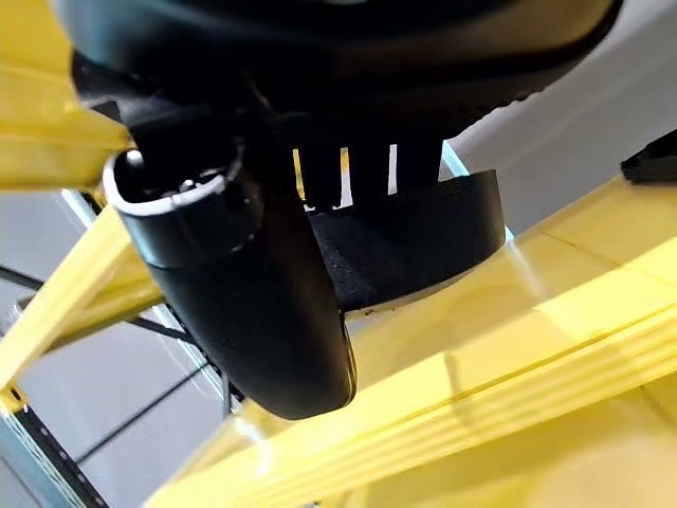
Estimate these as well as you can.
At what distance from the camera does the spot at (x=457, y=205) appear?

Looking through the camera, the spot at (x=457, y=205) is about 9.2 cm away.

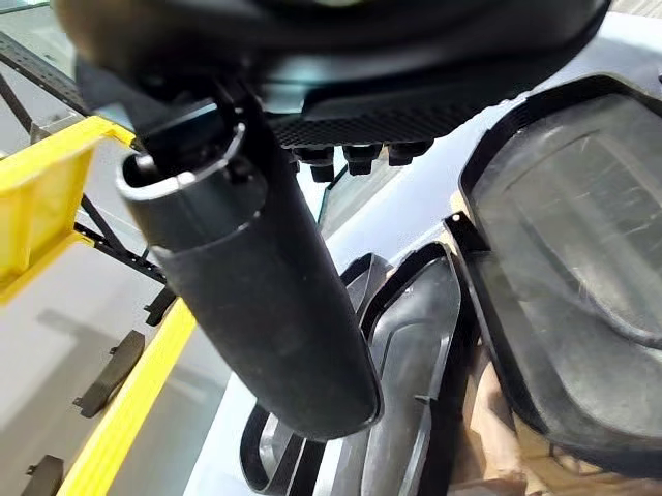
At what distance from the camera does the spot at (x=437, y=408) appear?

Looking through the camera, the spot at (x=437, y=408) is about 22.8 cm away.

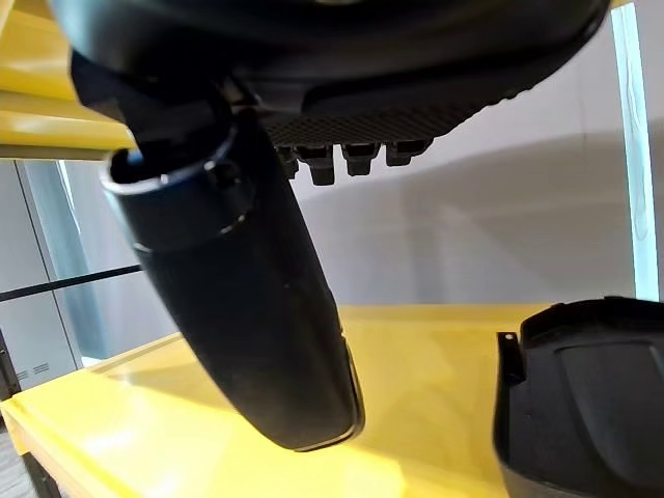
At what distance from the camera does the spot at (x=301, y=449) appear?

Looking through the camera, the spot at (x=301, y=449) is about 9.0 cm away.

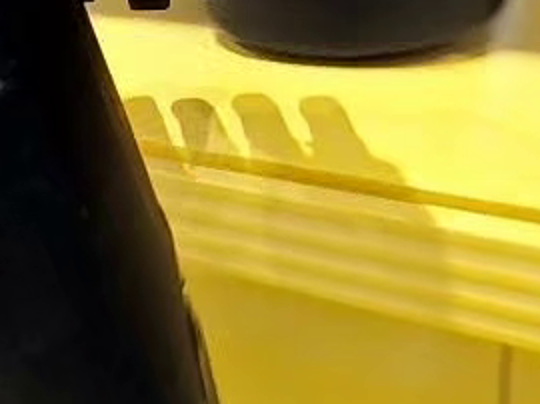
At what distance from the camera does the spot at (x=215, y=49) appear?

Looking through the camera, the spot at (x=215, y=49) is about 24.2 cm away.

